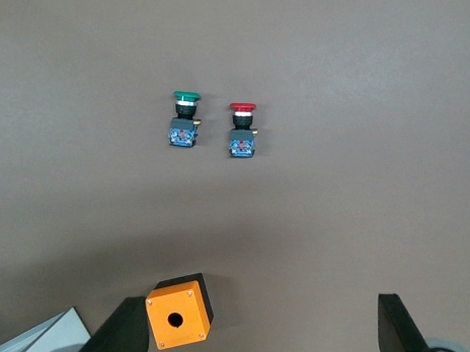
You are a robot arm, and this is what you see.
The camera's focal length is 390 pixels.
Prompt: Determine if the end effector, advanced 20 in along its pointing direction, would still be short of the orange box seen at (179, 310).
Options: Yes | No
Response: No

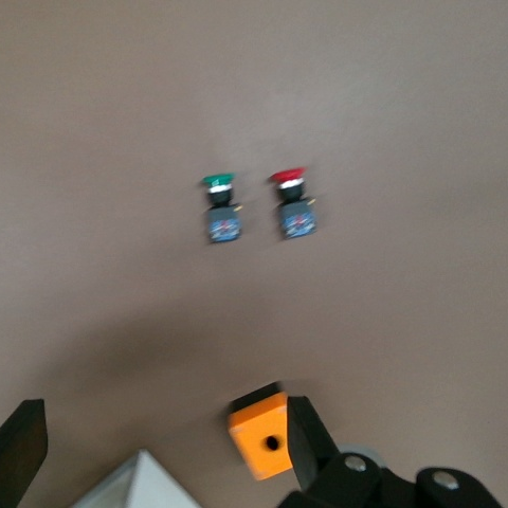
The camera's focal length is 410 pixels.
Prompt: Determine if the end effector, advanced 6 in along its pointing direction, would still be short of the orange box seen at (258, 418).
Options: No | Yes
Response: Yes

